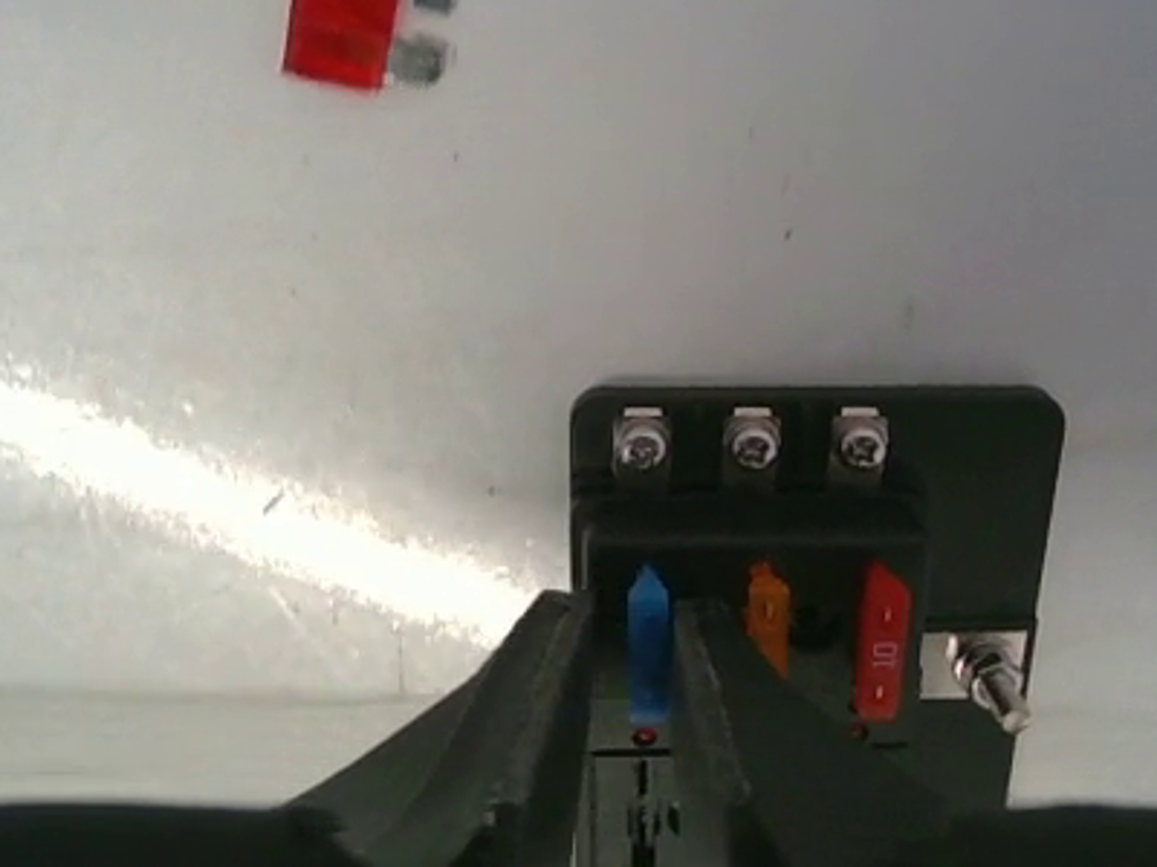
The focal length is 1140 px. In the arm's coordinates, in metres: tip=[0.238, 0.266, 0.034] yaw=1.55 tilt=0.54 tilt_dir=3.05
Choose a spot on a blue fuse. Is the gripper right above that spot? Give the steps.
Blue fuse: at (652, 611)
Going straight down, the gripper lands at: (607, 618)
Offset right in the image ≈ 0.006 m
Offset up in the image ≈ 0.002 m
Image right, in the arm's axes = (cos(yaw), sin(yaw)) = (cos(1.55), sin(1.55)) = (0.021, 1.000)
Image up, in the arm's axes = (-sin(yaw), cos(yaw)) = (-1.000, 0.021)
Move = offset right × image right + offset up × image up = 0.006 × (0.021, 1.000) + 0.002 × (-1.000, 0.021) = (-0.002, 0.006) m
Target = tip + move = (0.238, 0.266) + (-0.002, 0.006) = (0.236, 0.272) m
Distance to move = √((-0.002)² + 0.006²) = 0.006 m
Lined up (within 0.02 m)? 0.006 < 0.02, so yes
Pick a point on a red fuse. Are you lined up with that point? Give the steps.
Red fuse: at (883, 596)
Going straight down, the gripper lands at: (607, 618)
Offset right in the image ≈ 0.037 m
Offset up in the image ≈ 0.001 m
Image right, in the arm's axes = (cos(yaw), sin(yaw)) = (cos(1.55), sin(1.55)) = (0.021, 1.000)
Image up, in the arm's axes = (-sin(yaw), cos(yaw)) = (-1.000, 0.021)
Move = offset right × image right + offset up × image up = 0.037 × (0.021, 1.000) + 0.001 × (-1.000, 0.021) = (0.000, 0.037) m
Target = tip + move = (0.238, 0.266) + (0.000, 0.037) = (0.238, 0.303) m
Distance to move = √(0.000² + 0.037²) = 0.037 m
Lined up (within 0.02 m)? 0.037 ≥ 0.02, so no
